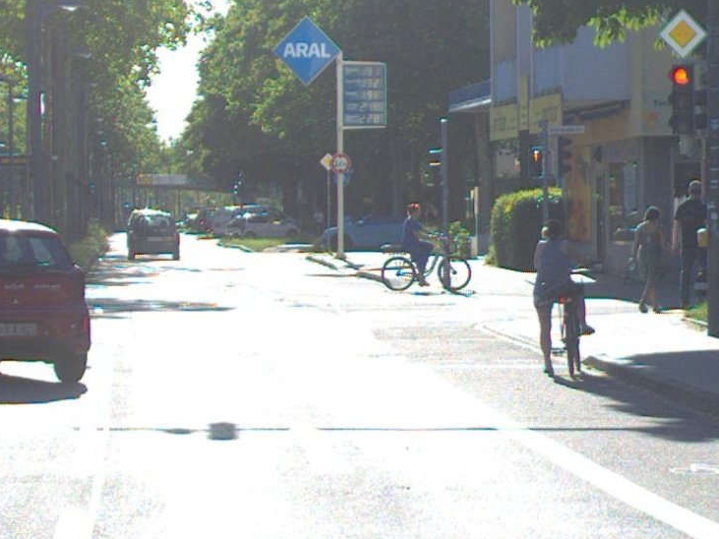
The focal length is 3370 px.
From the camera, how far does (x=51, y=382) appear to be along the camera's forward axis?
1209 inches

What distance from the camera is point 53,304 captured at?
100 ft

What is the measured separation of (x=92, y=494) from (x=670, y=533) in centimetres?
373

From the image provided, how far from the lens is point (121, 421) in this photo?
24.9 meters

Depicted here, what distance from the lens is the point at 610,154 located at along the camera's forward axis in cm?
7726

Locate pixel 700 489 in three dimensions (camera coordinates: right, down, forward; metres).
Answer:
(1.96, 1.26, 19.27)

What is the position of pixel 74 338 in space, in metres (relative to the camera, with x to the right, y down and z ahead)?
(-2.59, 0.62, 30.70)

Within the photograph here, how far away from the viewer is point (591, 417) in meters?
26.5

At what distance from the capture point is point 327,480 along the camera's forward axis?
1950 cm

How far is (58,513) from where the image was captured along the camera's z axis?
17.2 metres

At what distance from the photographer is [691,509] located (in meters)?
17.7

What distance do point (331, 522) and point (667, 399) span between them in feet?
40.1

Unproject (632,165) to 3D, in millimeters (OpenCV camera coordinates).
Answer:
(6058, -2281, 74615)

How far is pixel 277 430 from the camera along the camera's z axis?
24075 mm
